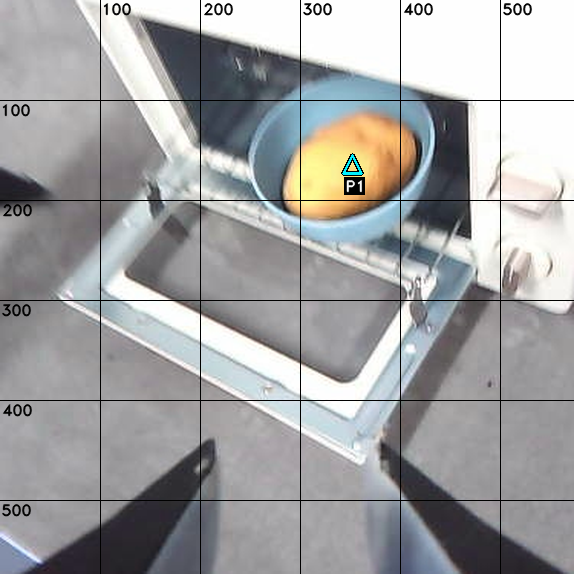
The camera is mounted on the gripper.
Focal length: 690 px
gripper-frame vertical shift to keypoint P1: Up: 0.009 m.
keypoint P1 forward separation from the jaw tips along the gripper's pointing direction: 0.326 m.
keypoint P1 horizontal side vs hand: Right.
